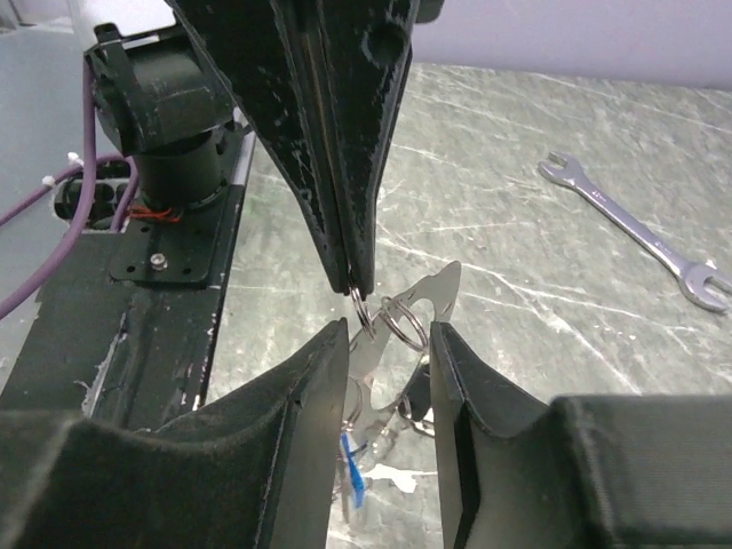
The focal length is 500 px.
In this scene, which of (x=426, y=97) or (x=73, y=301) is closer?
(x=73, y=301)

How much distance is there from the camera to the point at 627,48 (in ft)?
2.085

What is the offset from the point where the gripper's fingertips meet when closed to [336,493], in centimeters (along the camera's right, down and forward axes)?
(-2.5, 11.4, 15.2)

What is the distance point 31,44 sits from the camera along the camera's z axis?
0.572 m

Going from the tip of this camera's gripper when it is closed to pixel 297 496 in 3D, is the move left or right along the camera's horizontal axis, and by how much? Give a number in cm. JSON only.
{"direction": "left", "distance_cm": 1.8}

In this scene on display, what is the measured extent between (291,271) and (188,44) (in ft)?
0.571

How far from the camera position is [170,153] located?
0.378m

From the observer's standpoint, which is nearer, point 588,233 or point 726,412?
point 726,412

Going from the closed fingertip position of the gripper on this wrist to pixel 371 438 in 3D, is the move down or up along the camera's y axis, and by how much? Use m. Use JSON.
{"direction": "down", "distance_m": 0.088}

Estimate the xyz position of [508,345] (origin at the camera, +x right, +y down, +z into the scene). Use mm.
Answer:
(109, 55, 372)

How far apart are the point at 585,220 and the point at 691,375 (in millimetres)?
171

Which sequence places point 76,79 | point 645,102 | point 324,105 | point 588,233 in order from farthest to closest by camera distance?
point 645,102 > point 76,79 > point 588,233 > point 324,105

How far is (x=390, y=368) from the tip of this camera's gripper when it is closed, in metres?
0.211

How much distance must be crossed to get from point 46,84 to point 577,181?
1.804 ft

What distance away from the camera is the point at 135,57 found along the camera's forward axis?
316 mm

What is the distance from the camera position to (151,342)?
35.6 cm

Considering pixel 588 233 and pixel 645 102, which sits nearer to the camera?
pixel 588 233

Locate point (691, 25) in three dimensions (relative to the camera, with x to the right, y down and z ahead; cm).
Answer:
(42.9, -32.8, 61.2)

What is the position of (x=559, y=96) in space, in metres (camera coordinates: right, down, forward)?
(0.244, -0.223, 0.602)

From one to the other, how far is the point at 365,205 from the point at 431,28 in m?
0.574

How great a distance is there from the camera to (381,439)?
0.323 m

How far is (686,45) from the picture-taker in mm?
632

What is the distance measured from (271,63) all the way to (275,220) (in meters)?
0.345

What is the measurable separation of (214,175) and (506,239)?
257 mm

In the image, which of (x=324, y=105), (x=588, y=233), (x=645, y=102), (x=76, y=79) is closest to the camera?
(x=324, y=105)

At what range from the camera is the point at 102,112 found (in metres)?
0.349

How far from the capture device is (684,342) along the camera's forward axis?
383 millimetres
